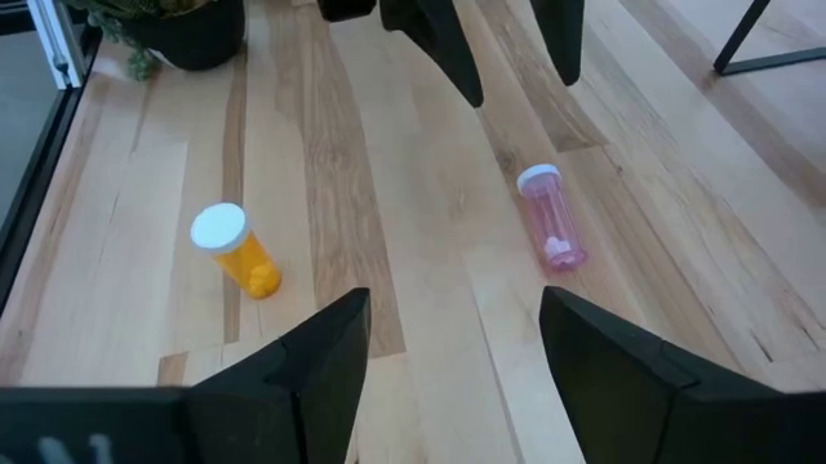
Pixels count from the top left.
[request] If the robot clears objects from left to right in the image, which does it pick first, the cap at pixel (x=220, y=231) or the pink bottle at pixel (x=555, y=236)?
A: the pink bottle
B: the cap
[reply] B
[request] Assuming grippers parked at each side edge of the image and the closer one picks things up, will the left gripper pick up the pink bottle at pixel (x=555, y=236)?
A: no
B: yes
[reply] A
